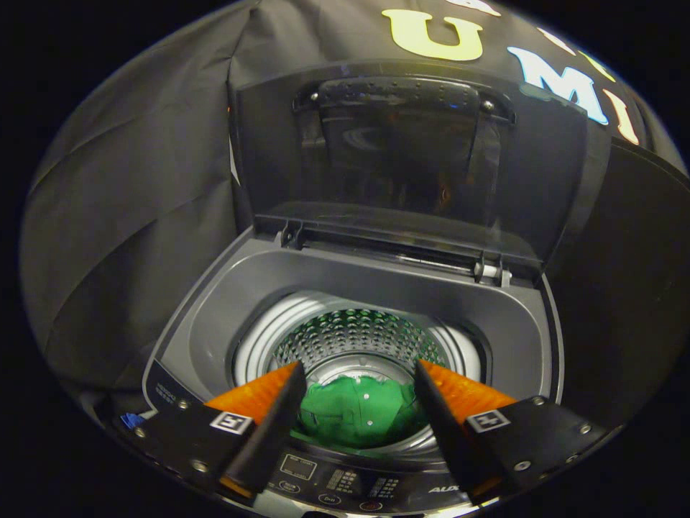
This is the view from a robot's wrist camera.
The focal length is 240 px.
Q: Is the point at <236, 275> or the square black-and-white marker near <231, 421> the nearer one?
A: The square black-and-white marker near <231, 421> is closer.
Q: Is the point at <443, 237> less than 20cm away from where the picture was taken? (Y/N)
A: N
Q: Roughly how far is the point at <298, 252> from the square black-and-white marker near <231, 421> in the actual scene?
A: approx 24.0cm
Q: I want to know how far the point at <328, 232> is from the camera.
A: That's 31.0cm.
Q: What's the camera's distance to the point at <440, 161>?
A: That's 22.7cm.
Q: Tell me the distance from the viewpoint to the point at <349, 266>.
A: 26.1cm or so.
